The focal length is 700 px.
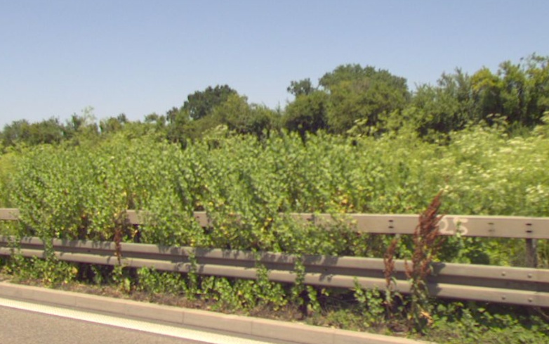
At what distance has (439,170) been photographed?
24.4 ft

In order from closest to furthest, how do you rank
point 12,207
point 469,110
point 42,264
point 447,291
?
point 447,291 < point 42,264 < point 12,207 < point 469,110

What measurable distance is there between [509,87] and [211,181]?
27.2m

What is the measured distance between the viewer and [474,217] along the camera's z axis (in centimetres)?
641

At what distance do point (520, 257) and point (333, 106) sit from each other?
34.3m

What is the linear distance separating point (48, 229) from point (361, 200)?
5509mm

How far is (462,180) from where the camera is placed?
7648 mm

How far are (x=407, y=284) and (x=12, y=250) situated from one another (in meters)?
6.89

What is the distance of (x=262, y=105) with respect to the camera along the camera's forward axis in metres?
43.6

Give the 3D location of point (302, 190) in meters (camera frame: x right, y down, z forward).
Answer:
(0.31, 0.20, 7.80)

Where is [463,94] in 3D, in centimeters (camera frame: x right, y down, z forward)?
(914, -362, 3448)

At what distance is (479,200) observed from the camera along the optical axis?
706 centimetres

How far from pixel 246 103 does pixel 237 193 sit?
36163 millimetres

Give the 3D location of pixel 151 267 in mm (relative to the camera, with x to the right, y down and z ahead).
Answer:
(-1553, 1172, 8775)

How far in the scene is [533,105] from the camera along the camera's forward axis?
32.5m

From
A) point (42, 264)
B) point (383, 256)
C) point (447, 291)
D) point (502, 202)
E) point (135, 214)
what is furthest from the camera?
point (42, 264)

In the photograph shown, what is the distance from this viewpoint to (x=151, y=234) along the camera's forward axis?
901 cm

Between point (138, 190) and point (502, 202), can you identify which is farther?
point (138, 190)

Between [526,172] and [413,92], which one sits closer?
[526,172]

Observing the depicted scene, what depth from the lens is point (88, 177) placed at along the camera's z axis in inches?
388

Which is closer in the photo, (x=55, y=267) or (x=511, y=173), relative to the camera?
(x=511, y=173)

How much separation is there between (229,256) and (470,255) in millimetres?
2698

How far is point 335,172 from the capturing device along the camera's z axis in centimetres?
761
